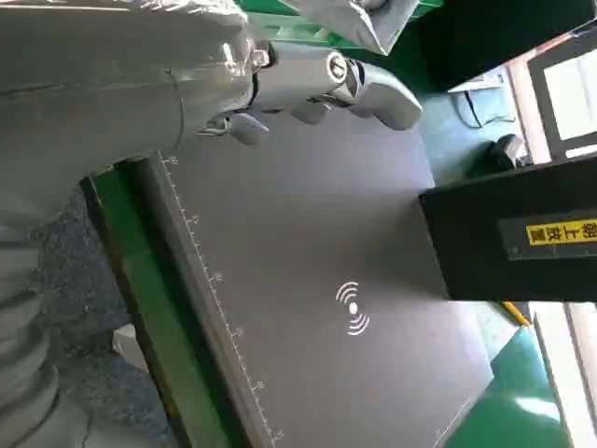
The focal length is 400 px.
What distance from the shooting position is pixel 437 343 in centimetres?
44.3

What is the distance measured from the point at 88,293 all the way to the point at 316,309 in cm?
71.7

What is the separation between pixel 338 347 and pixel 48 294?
73.2 centimetres

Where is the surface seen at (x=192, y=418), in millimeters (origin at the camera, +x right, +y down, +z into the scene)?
(-78, 144, 297)

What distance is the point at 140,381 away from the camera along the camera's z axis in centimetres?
91.4

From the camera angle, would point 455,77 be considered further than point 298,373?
Yes

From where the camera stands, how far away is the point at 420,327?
16.91 inches

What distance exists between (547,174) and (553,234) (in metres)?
0.06

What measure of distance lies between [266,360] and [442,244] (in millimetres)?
254

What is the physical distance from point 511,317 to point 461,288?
223mm

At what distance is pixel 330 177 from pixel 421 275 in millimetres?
161

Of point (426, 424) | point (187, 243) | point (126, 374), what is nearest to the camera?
point (187, 243)

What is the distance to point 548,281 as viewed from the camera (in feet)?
1.23

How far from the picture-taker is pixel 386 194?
436mm

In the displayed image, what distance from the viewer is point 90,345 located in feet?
2.84

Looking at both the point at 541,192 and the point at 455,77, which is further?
the point at 455,77

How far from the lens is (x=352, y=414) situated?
0.35m

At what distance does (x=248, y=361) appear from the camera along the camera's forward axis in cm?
29.8

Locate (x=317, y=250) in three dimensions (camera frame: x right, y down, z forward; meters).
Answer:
(0.018, 0.024, 0.361)

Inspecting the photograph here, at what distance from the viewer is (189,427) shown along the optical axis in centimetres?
29.6

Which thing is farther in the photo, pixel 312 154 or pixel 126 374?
pixel 126 374

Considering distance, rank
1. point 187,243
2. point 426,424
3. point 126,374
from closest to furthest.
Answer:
point 187,243 → point 426,424 → point 126,374

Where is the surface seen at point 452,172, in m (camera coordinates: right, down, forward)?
(0.222, -0.074, 0.561)
